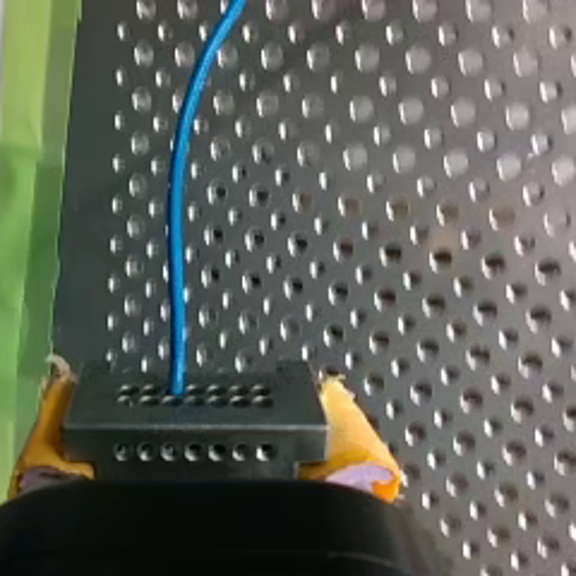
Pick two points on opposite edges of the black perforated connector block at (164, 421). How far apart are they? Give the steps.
Real size ≈ 3.9 cm
Edge pixels: (66, 421), (325, 421)
Apparent size = 325 − 66 = 259 px
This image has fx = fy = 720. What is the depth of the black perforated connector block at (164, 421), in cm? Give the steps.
Depth = focal length × real size ÷ apparent size = 720 × 3.9 ÷ 259 = 10.8 cm
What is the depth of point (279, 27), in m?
0.31
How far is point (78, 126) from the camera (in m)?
0.35
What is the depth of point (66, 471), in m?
0.11
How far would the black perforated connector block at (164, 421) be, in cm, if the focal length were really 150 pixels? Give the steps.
Depth = focal length × real size ÷ apparent size = 150 × 3.9 ÷ 259 = 2.3 cm
